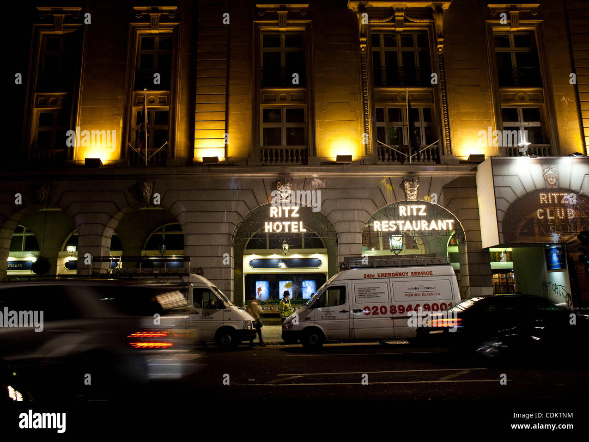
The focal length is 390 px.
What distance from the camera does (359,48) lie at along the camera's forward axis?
1924cm

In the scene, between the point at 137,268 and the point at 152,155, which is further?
the point at 152,155

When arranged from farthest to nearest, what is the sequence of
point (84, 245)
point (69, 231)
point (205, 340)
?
point (69, 231)
point (84, 245)
point (205, 340)

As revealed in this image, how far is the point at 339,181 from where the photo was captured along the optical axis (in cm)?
1807

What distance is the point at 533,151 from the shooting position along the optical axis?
18.5 meters

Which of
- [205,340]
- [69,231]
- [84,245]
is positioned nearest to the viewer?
[205,340]

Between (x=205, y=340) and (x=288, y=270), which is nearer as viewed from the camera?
(x=205, y=340)

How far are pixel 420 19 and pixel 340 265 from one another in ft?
44.1

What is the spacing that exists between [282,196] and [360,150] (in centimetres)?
433

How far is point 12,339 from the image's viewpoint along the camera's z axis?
6.38m

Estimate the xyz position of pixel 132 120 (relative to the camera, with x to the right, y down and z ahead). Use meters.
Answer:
(-7.83, -4.86, 19.14)

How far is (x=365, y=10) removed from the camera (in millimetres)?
19253

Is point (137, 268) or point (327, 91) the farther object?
point (327, 91)

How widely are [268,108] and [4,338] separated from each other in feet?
50.1

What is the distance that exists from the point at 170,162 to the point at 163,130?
2.07 meters

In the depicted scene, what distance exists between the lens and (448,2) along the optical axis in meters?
18.9

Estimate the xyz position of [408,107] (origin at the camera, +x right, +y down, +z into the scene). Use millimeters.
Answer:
(5182, -5191, 17979)

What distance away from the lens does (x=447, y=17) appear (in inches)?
771

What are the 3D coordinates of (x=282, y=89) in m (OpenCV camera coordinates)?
(-0.56, -6.38, 19.10)

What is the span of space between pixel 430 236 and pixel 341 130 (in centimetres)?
763

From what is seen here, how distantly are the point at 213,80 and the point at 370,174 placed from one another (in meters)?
8.69

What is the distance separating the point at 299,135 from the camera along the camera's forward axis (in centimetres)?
1912

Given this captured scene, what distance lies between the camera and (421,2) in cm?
1901
